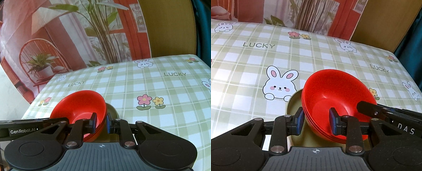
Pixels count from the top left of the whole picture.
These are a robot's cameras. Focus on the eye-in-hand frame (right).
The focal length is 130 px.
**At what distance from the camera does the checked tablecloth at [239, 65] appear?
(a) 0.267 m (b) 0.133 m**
a

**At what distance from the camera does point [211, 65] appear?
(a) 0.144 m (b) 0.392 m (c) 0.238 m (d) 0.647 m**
c

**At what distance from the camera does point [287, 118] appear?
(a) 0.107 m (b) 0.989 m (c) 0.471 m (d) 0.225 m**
a

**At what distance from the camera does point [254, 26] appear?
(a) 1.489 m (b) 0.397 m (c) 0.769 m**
b

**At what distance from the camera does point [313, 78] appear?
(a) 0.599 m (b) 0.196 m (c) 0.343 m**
b

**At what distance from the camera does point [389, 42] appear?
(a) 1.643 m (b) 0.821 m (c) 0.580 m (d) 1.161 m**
c

